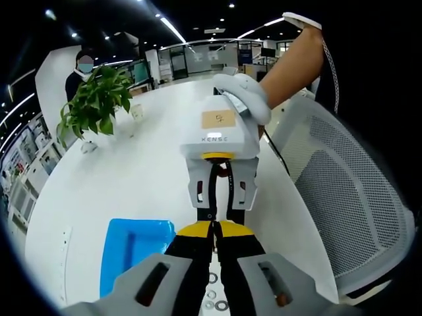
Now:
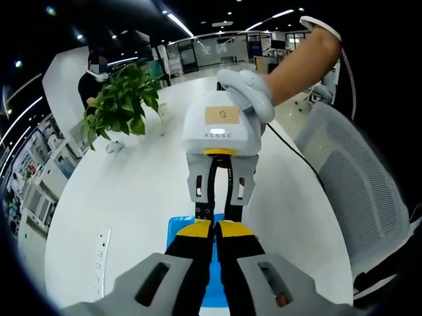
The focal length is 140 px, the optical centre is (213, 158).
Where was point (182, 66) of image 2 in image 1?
[173, 72]
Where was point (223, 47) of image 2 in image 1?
[215, 54]
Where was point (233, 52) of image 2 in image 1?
[224, 59]
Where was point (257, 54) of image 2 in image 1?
[247, 62]
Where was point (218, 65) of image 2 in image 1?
[208, 72]
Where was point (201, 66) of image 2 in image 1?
[191, 72]
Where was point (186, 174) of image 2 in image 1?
[143, 175]
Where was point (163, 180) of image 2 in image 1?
[122, 181]
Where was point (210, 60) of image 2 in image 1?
[200, 67]
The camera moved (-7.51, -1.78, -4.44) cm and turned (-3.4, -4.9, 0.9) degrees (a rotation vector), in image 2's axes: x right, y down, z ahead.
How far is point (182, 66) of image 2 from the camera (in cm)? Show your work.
Same point in image 1: (173, 72)
Lens distortion: too large to triangulate
Depth by eye ≈ 525.8 cm
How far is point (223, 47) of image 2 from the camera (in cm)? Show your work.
Same point in image 1: (215, 54)
Lens distortion: too large to triangulate
Depth by eye ≈ 455.5 cm
